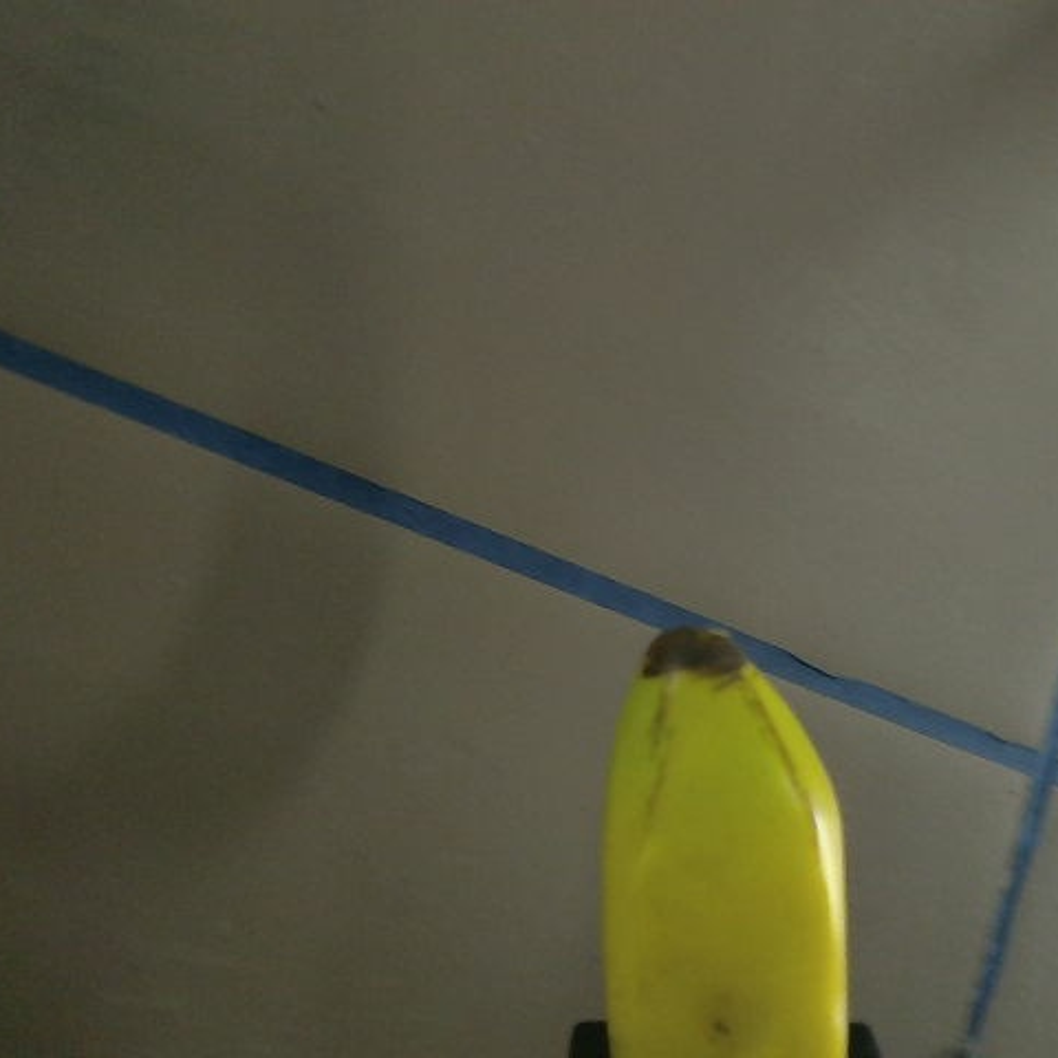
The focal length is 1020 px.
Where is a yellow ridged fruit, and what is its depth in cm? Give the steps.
Location: (721, 849)
Edge pixels: (605, 843), (840, 843)
Span in the image = 840 - 605 = 235 px
True span ≈ 3.2 cm
Depth = focal length * true span / span in the image = 1020 * 3.2 / 235 = 13.9 cm
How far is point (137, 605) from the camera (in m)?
0.31
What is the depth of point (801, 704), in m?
0.35
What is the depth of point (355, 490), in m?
0.33
